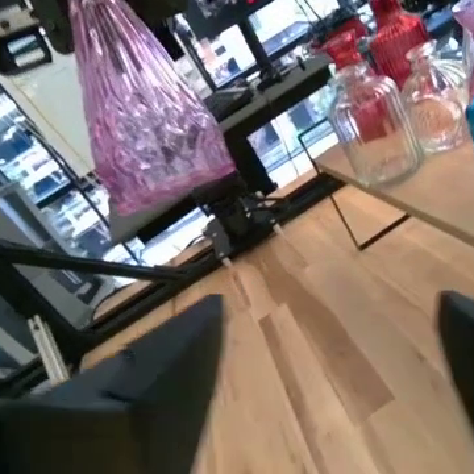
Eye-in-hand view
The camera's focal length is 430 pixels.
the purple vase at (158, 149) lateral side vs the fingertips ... Left.
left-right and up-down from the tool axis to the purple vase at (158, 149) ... Left by 7.5 centimeters; up by 2.3 centimeters.
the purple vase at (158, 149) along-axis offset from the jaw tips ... 11.2 centimeters.
